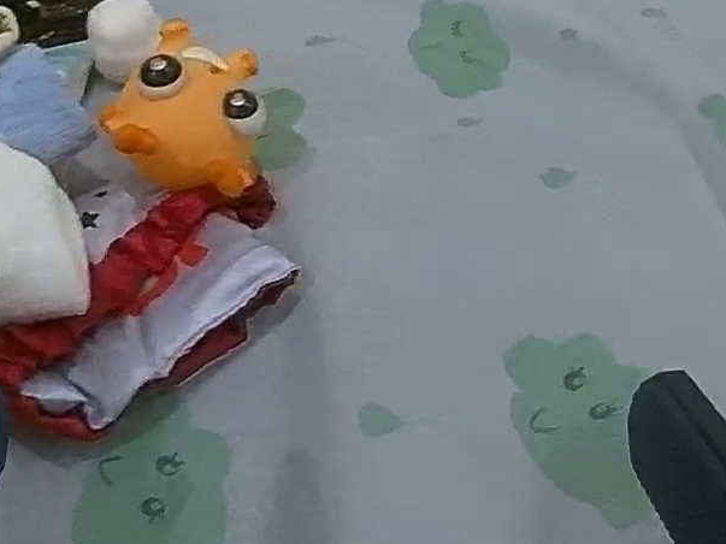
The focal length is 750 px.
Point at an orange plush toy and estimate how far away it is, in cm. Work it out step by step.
Pixel: (186, 119)
Opposite edges: (160, 184), (220, 55)
Size in the image = √((220 - 160)² + (184 - 55)²) = 142 px
True size ≈ 5.0 cm
Distance = focal length × true size / size in the image = 750 × 5.0 / 142 = 26.4 cm
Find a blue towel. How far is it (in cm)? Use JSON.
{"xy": [18, 102], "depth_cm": 25.5}
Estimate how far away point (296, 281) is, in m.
0.250
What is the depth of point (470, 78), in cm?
31.9
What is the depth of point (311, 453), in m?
0.201
